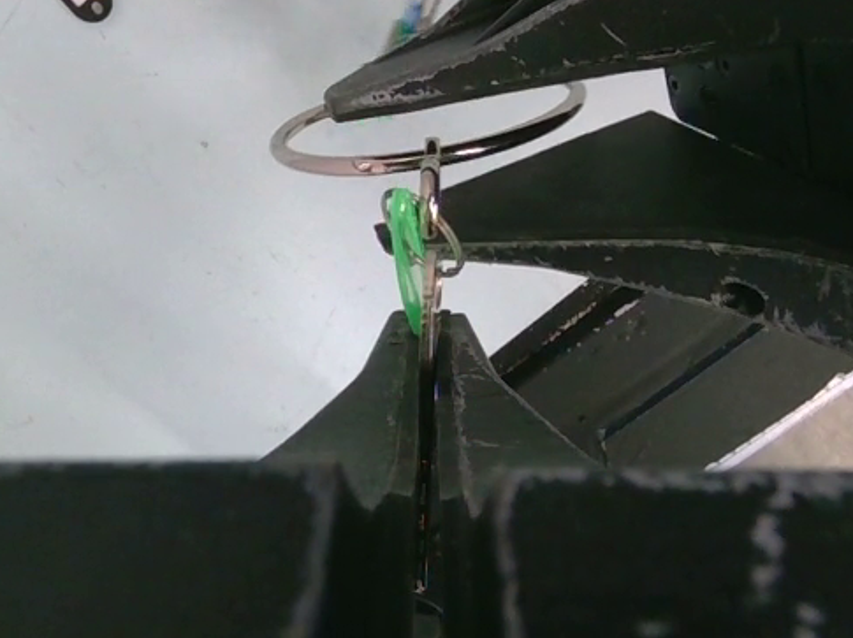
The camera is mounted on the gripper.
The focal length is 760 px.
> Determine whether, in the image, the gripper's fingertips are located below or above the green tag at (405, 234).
Below.
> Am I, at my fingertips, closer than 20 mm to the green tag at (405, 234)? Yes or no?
No.
